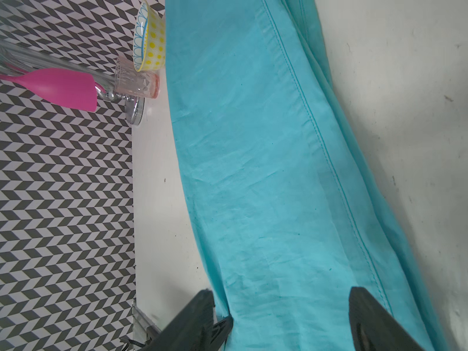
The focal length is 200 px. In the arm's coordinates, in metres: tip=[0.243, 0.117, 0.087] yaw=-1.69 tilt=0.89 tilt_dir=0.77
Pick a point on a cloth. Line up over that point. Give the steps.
Cloth: at (298, 232)
Where the gripper would land: (333, 260)
Offset right in the picture ≈ -0.027 m
Offset up in the picture ≈ 0.016 m
Picture right, in the arm's axes = (cos(yaw), sin(yaw)) = (cos(-1.69), sin(-1.69)) = (-0.119, -0.993)
Picture up, in the arm's axes = (-sin(yaw), cos(yaw)) = (0.993, -0.119)
Move = offset right × picture right + offset up × picture up = -0.027 × (-0.119, -0.993) + 0.016 × (0.993, -0.119) = (0.019, 0.025) m
Target = tip + move = (0.243, 0.117) + (0.019, 0.025) = (0.262, 0.142) m
Length of the move = √(0.019² + 0.025²) = 0.031 m
Lined up already (within 0.02 m)? 0.031 ≥ 0.02, so no
